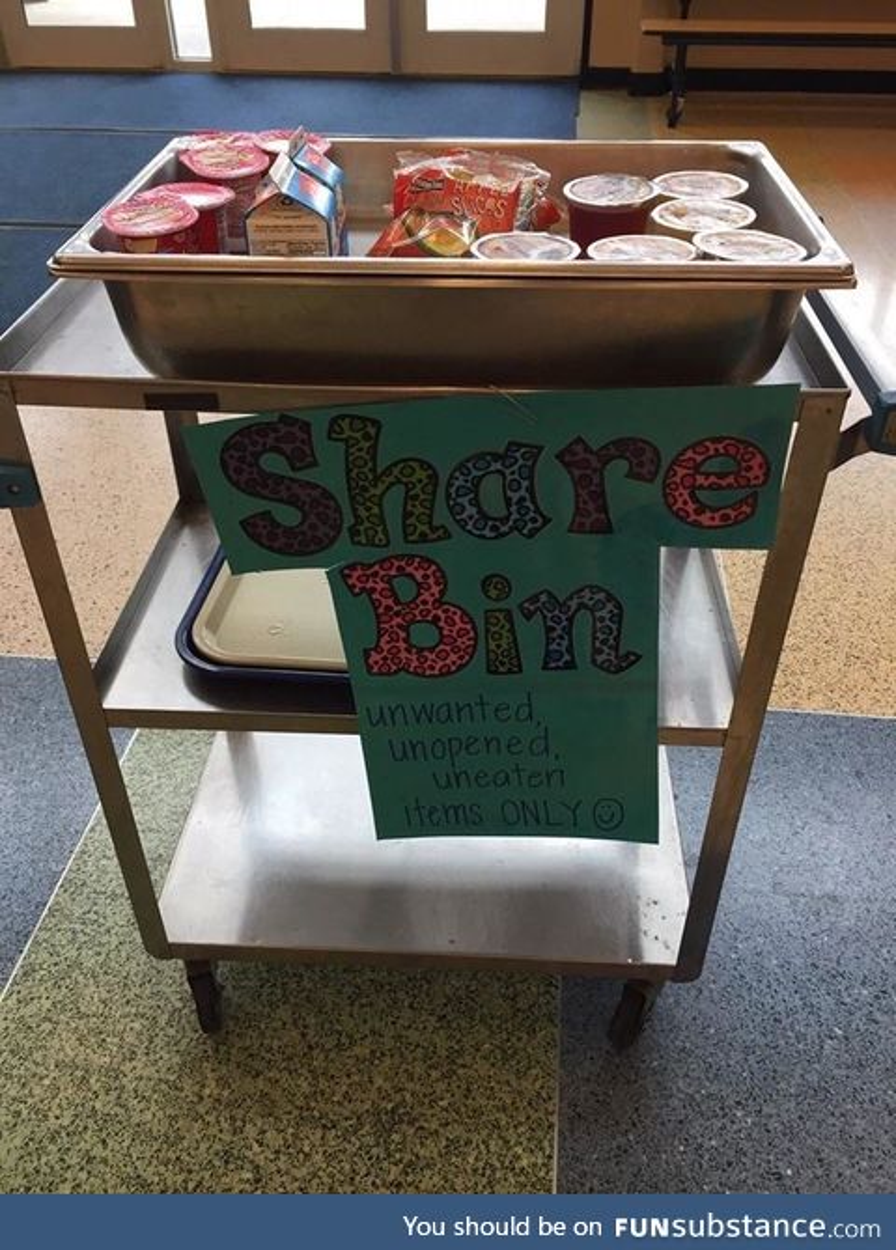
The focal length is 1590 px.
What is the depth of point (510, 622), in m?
1.175
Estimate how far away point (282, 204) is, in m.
1.116
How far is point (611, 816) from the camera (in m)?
1.297
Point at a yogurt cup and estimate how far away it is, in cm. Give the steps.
Position in the image: (749, 247)
Edges: (695, 241), (805, 252)
Size in the image = sqrt((805 - 695)**2 + (252 - 241)**2) = 111 px
Real size ~ 7.6 cm
Depth = focal length * real size / size in the image = 1590 * 7.6 / 111 = 108.9 cm
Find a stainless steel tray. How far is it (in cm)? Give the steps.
Position in the image: (471, 295)
Edges: (56, 273), (852, 278)
Size in the image = sqrt((852 - 56)**2 + (278 - 273)**2) = 796 px
Real size ~ 52.5 cm
Depth = focal length * real size / size in the image = 1590 * 52.5 / 796 = 104.9 cm
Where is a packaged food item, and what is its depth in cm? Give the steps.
Position in the image: (475, 189)
Edges: (394, 176), (555, 206)
Size in the image = sqrt((555 - 394)**2 + (206 - 176)**2) = 164 px
Real size ~ 12.3 cm
Depth = focal length * real size / size in the image = 1590 * 12.3 / 164 = 119.2 cm
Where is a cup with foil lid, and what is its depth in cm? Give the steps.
Position in the image: (525, 247)
Edges: (473, 247), (581, 250)
Size in the image = sqrt((581 - 473)**2 + (250 - 247)**2) = 108 px
Real size ~ 7.5 cm
Depth = focal length * real size / size in the image = 1590 * 7.5 / 108 = 110.4 cm
